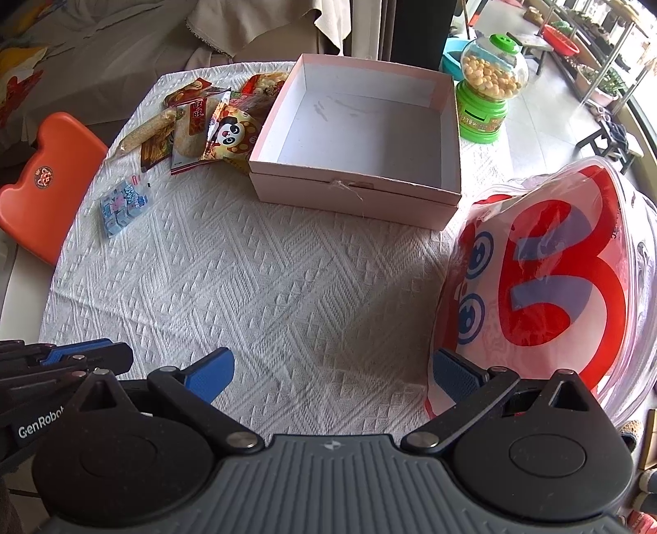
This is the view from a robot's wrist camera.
Input: Of the green candy dispenser jar at pixel (488,90) and the big red-and-white snack bag at pixel (546,287), which is a longer way from the camera?
Output: As for the green candy dispenser jar at pixel (488,90) and the big red-and-white snack bag at pixel (546,287), the farther away is the green candy dispenser jar.
Input: Find the distance between the panda packet at pixel (230,136) and the camera.
Output: Seen from the camera, the panda packet at pixel (230,136) lies at a depth of 304 mm.
Input: Distance of the blue candy pack at pixel (121,207) from the lens?
Output: The camera is separated from the blue candy pack at pixel (121,207) by 312 mm.
Input: I want to know how far pixel (251,54) is from the camera.
Output: Looking through the camera, pixel (251,54) is about 581 mm away.
Input: Quick one: depth of the rice-cracker packet at pixel (190,127)?
Output: The depth of the rice-cracker packet at pixel (190,127) is 323 mm.
Input: Depth to the empty pink box at pixel (361,136), please.
Output: The camera depth at the empty pink box at pixel (361,136) is 346 mm.
Input: Estimate depth: pixel (381,300).
Output: The camera depth at pixel (381,300) is 288 mm.
Input: Pixel (381,149) — depth?
Output: From where the picture was taken, pixel (381,149) is about 339 mm away.
